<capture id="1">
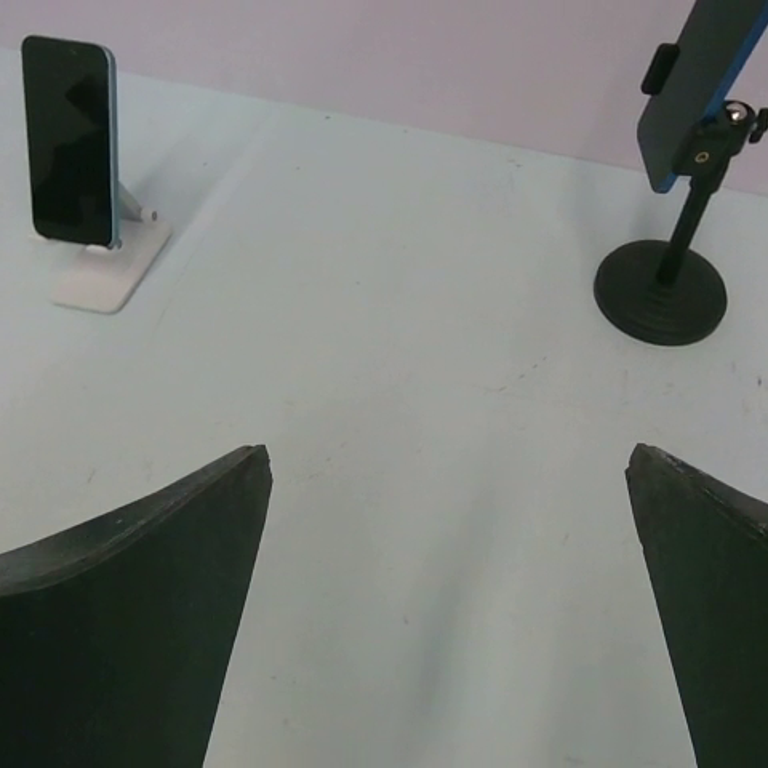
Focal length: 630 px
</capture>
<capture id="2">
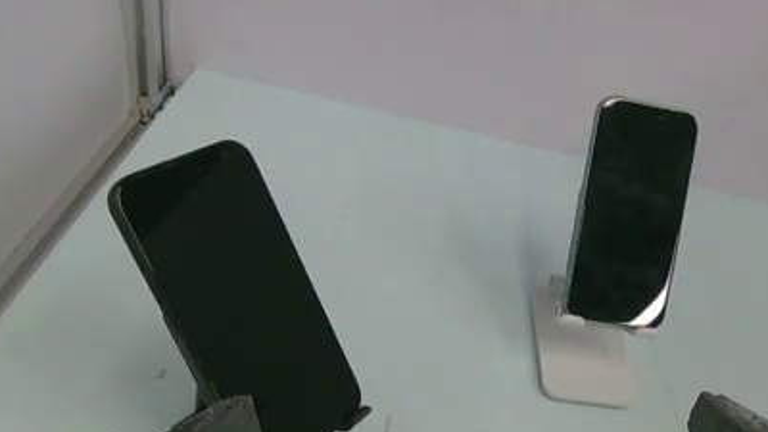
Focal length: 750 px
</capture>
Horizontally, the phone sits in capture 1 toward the left.
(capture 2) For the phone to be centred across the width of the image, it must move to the left.
